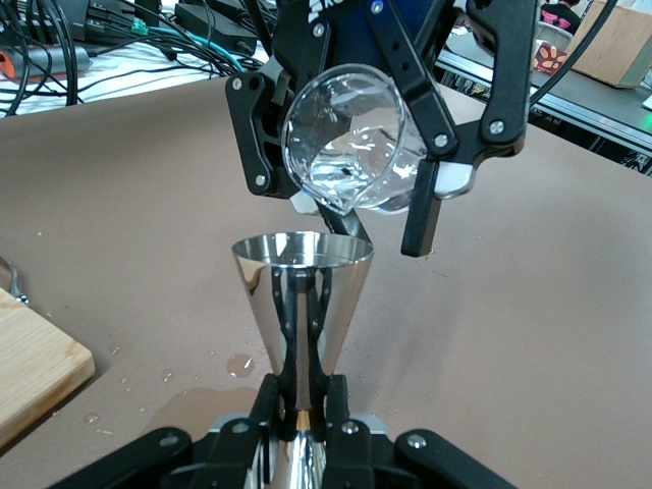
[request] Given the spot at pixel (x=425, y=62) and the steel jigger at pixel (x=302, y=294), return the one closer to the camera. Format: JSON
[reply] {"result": "steel jigger at pixel (x=302, y=294)"}
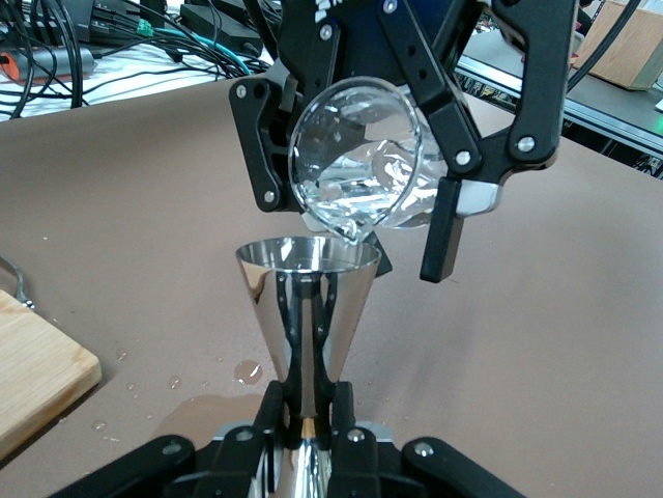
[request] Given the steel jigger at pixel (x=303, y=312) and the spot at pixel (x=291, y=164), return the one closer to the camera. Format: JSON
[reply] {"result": "steel jigger at pixel (x=303, y=312)"}
